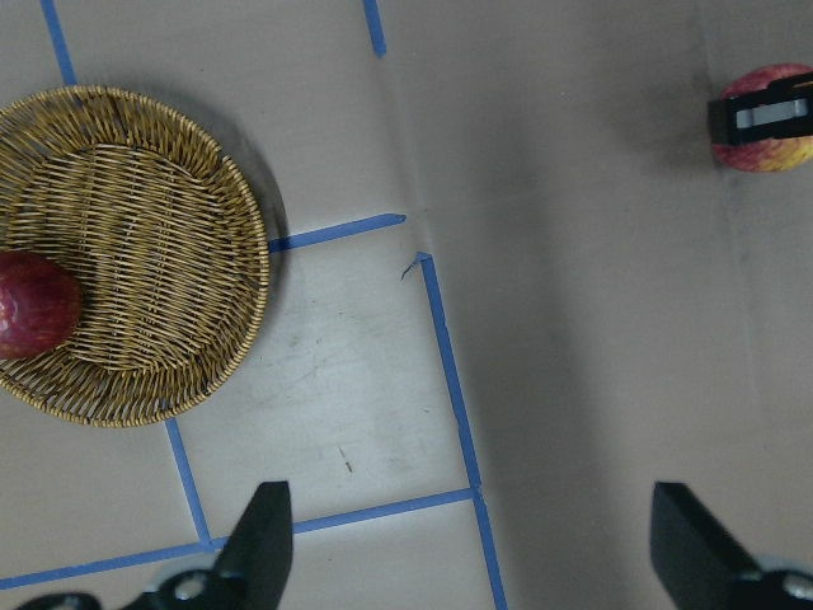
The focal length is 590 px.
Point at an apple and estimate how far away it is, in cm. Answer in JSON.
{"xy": [41, 295], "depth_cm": 40.8}
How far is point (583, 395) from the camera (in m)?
0.473
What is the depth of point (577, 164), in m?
0.449
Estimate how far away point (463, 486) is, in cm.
48.4
